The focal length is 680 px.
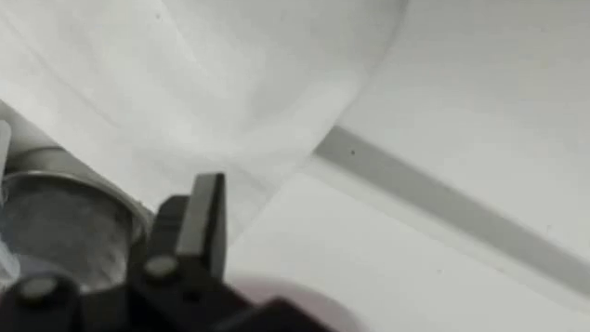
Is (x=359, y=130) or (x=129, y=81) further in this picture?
(x=359, y=130)

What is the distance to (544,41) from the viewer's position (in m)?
0.30

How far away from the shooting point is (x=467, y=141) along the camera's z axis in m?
0.34

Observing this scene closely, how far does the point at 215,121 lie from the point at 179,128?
0.056ft

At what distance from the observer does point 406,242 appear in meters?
0.39

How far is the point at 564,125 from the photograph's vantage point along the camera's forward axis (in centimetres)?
32.7

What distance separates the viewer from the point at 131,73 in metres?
0.28

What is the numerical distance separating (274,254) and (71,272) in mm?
130

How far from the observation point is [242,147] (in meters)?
0.30

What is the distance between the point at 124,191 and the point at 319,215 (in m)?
0.11

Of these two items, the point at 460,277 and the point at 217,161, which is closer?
the point at 217,161

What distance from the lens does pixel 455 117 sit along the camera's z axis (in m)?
0.33

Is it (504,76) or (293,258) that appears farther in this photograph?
(293,258)

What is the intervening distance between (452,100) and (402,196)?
0.177 feet

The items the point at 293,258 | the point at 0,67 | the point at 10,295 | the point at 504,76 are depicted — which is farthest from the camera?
the point at 293,258

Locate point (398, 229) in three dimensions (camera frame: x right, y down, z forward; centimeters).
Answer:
(5.7, 3.5, 38.4)

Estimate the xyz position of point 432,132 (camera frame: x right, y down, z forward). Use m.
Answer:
(0.067, -0.017, 0.334)

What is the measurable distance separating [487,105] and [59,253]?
214 mm

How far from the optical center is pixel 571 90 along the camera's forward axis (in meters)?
0.31

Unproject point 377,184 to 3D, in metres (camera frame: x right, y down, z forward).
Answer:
(0.040, 0.009, 0.334)

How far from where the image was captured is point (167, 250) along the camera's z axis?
129 millimetres

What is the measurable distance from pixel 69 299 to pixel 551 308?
380 millimetres

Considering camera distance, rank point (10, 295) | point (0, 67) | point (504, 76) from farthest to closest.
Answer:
point (504, 76) > point (0, 67) > point (10, 295)
